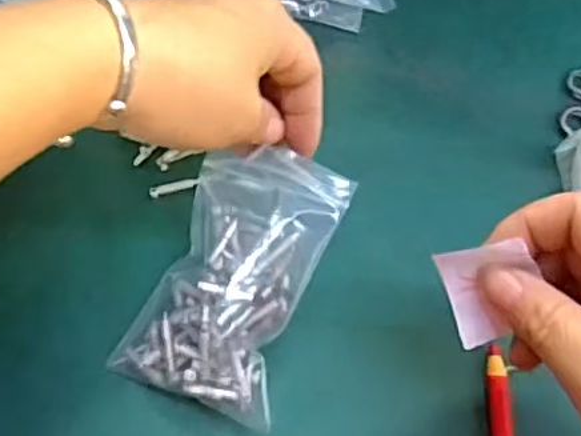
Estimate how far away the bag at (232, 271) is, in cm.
32.6
